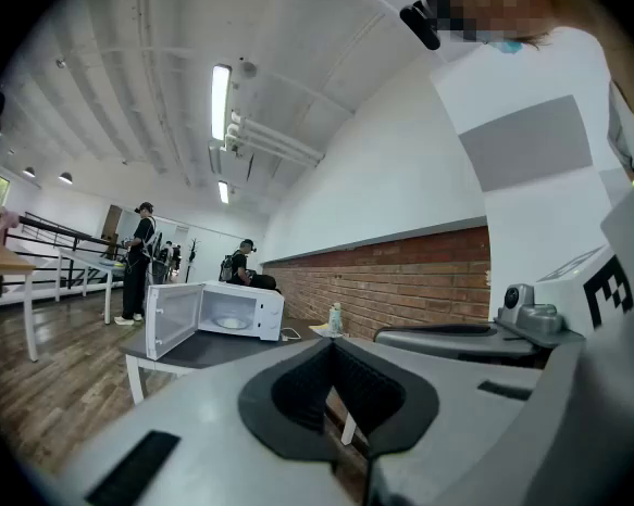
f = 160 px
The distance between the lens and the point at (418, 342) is 3.3 in.
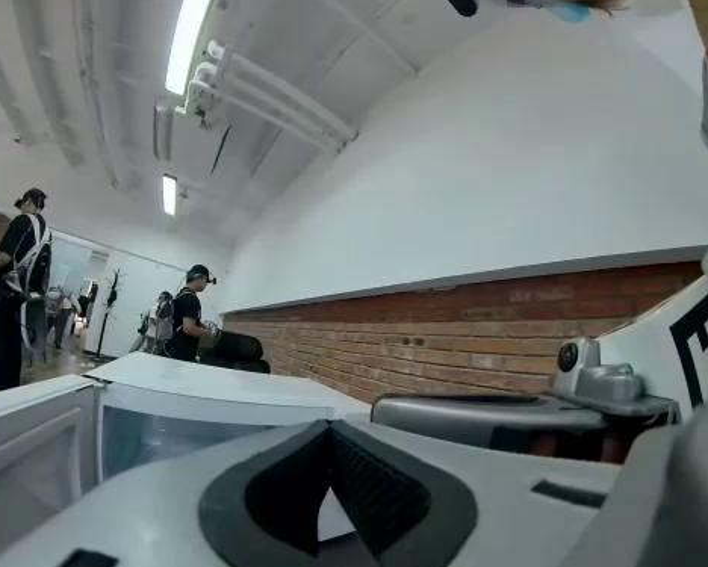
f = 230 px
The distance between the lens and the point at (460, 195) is 34.6 in.
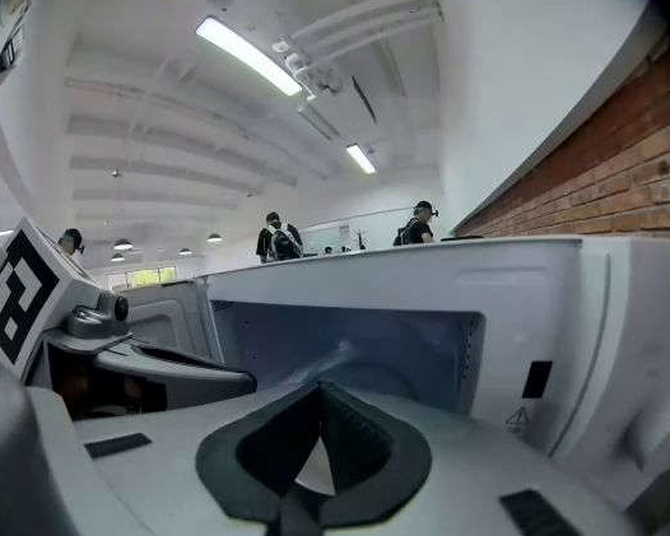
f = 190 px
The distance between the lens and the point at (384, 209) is 193.7 in.
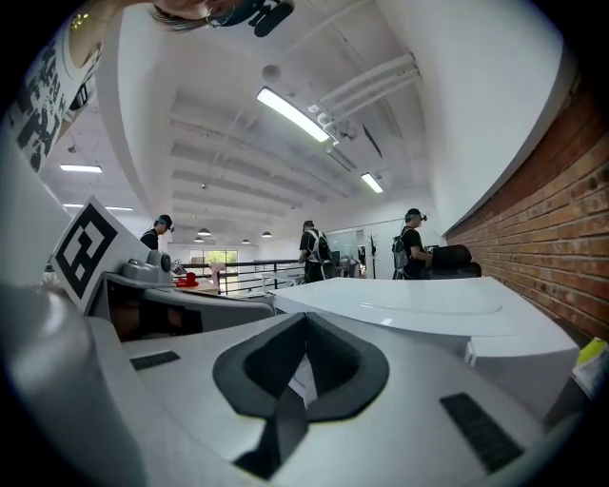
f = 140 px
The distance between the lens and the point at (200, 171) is 132.1 in.
